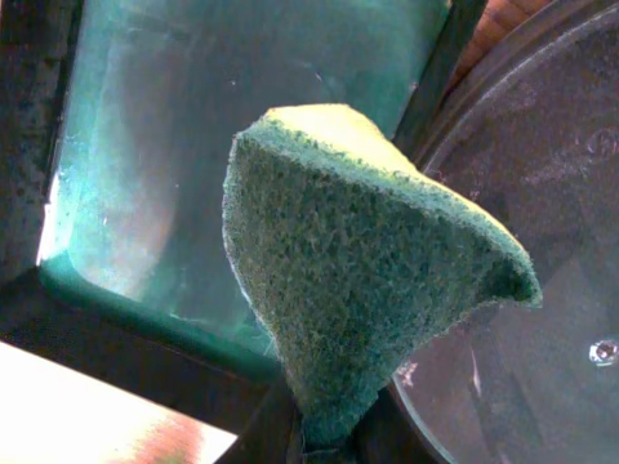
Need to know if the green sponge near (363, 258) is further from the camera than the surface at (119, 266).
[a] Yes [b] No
b
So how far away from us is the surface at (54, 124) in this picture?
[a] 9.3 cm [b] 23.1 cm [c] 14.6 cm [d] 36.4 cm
b
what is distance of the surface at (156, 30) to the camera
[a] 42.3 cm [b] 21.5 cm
b
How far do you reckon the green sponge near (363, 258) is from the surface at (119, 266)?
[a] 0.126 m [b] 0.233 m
b
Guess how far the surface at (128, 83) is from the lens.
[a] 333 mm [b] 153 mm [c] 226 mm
c
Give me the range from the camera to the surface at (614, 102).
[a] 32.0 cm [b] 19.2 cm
b
